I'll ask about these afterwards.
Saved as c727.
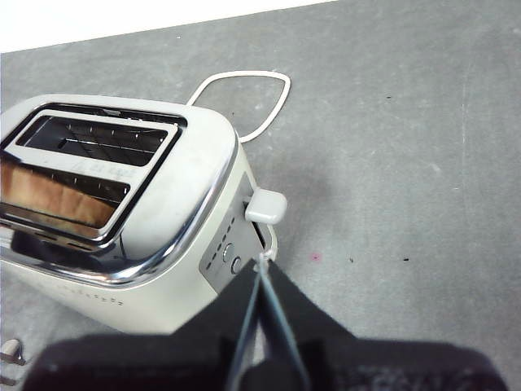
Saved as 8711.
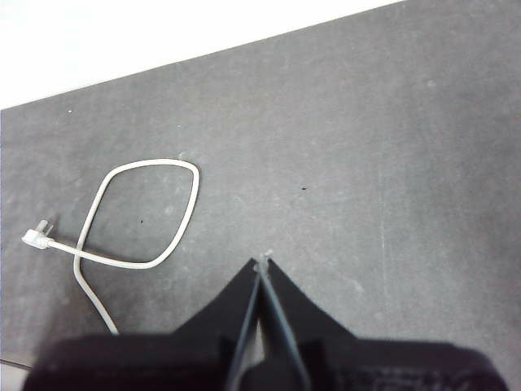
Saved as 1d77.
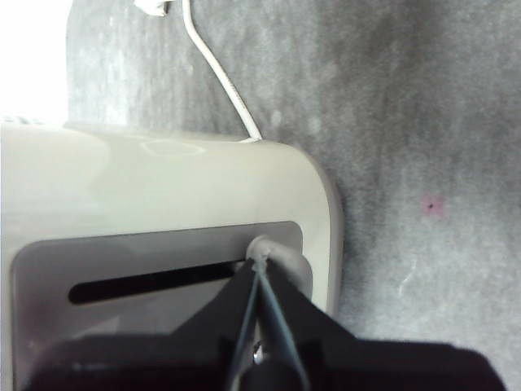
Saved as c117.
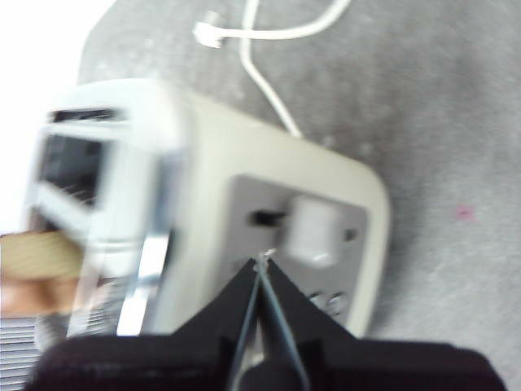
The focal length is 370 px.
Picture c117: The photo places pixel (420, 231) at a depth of 24.8 cm.
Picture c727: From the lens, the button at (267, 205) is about 28.1 cm away.
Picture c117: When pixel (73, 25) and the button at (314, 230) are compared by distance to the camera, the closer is the button at (314, 230).
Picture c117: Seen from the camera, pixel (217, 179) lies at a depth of 14.9 cm.
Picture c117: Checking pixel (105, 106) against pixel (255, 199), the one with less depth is pixel (255, 199).
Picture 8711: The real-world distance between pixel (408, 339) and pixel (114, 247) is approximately 37.4 cm.
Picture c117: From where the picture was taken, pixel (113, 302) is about 15.1 cm away.
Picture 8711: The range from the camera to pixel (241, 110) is 54.5 cm.
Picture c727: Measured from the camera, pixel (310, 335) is 8.0 cm away.
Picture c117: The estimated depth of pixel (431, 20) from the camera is 26.6 cm.
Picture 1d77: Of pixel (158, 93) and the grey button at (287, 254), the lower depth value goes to the grey button at (287, 254).
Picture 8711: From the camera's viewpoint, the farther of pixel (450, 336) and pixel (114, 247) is pixel (114, 247).
